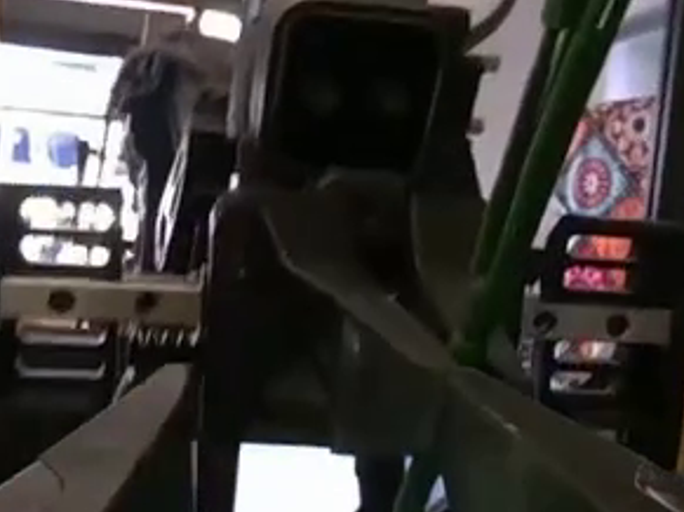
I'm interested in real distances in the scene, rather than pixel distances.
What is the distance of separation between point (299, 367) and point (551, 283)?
7.7cm

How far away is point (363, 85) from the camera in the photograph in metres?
0.206

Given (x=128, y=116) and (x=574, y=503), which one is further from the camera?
(x=128, y=116)

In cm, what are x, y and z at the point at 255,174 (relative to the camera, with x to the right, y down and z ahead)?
(-2.5, -2.3, 21.3)

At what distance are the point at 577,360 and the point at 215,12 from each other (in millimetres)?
4584

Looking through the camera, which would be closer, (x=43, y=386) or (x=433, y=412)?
(x=433, y=412)

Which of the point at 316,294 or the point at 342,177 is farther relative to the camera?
the point at 342,177

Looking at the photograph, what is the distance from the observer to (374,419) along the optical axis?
5.24 inches

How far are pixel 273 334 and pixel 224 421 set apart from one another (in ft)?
0.073

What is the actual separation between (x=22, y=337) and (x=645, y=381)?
165mm

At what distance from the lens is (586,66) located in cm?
10.0

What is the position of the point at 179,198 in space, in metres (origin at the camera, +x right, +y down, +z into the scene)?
(-0.068, -0.024, 0.313)

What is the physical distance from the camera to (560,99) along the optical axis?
101 millimetres

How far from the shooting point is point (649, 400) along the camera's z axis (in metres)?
0.214

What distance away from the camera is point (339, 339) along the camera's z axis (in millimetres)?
146

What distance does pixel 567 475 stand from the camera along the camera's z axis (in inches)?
2.91

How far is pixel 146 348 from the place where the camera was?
0.616 ft
